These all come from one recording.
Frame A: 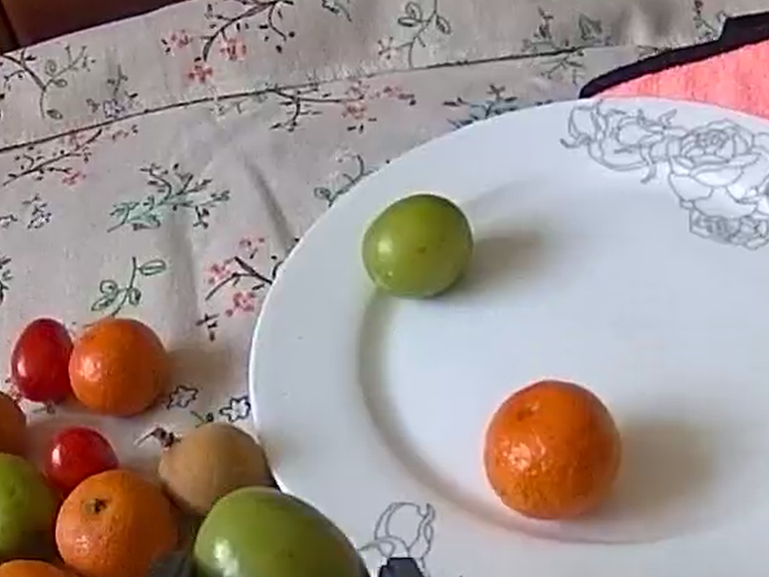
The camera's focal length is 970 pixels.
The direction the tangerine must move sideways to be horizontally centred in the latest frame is left.
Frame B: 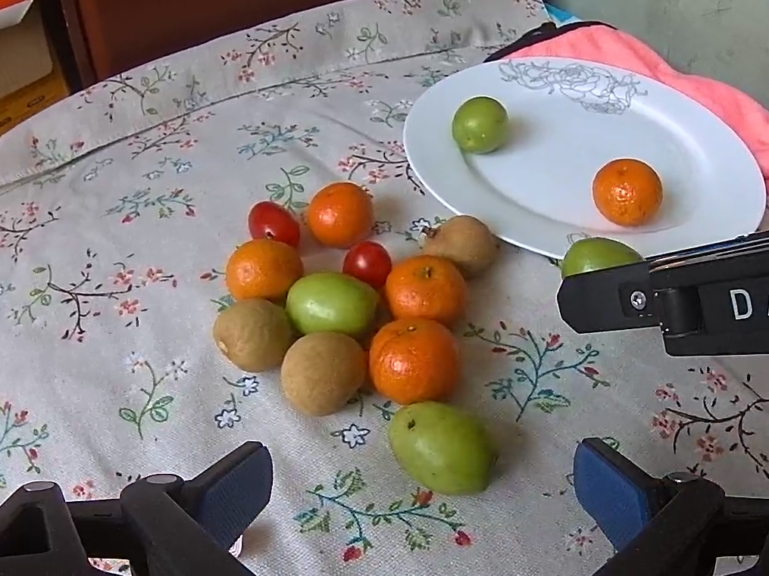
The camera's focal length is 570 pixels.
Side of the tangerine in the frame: left.
